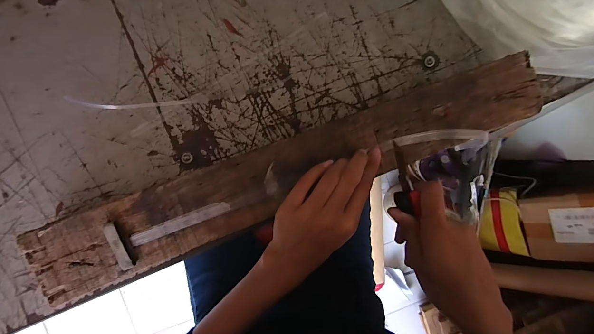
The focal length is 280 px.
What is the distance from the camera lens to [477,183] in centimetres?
82.9

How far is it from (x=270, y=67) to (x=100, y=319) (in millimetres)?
1304

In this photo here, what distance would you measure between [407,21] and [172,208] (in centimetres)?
32.9

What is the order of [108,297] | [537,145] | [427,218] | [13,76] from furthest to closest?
[108,297]
[537,145]
[13,76]
[427,218]

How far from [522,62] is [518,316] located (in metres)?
0.876

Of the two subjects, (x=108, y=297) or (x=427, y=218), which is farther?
(x=108, y=297)

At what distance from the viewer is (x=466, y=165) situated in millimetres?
1014

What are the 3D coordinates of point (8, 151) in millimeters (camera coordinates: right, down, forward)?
(-292, -16, 282)

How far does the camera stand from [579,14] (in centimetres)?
30.0

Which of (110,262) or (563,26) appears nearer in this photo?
(110,262)

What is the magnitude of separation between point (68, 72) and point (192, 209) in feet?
0.660

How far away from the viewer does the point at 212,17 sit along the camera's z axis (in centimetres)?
30.2

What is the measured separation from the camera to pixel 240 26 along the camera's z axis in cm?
30.5

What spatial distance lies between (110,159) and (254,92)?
16.8 centimetres

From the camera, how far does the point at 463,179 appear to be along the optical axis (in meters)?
0.999

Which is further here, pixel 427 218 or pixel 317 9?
pixel 317 9

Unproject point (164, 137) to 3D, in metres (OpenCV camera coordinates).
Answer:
(-0.142, -0.032, 0.299)

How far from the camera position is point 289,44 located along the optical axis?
0.311 meters

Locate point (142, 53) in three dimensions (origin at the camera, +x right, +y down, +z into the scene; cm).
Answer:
(-16.4, -12.0, 29.6)

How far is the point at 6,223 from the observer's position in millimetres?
283

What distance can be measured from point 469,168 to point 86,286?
1.092 m

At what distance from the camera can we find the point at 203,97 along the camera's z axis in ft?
0.994

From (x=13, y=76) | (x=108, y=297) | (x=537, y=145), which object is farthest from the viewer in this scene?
(x=108, y=297)
